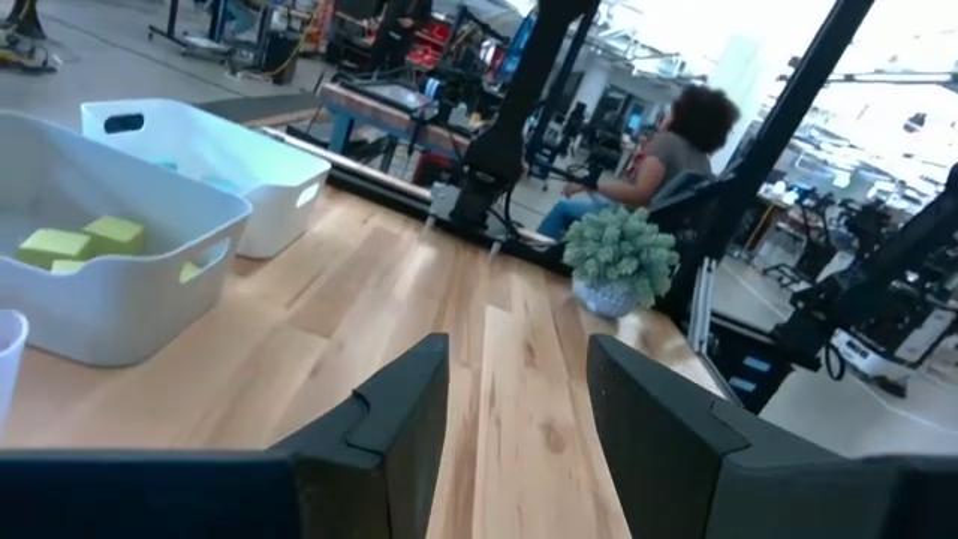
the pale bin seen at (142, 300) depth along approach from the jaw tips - 16 centimetres.
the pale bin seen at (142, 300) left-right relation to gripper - Left.
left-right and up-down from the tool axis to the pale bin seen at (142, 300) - Left: 21 centimetres / down: 5 centimetres.
